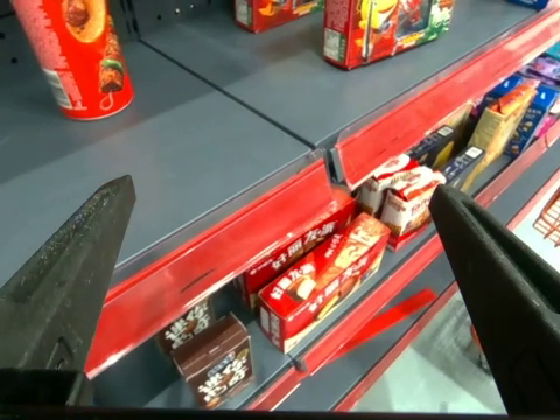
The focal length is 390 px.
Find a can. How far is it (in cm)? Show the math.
Pixel: (69, 25)
Opposite edges: (41, 65), (116, 37)
Span in the image = sqrt((116 - 41)^2 + (65 - 37)^2) = 80 px
Real span ≈ 6.1 cm
Depth = focal length * real span / span in the image = 390 * 6.1 / 80 = 29.7 cm
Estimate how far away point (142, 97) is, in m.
0.357
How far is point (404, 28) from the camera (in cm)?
36.9
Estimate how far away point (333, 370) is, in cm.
93.6
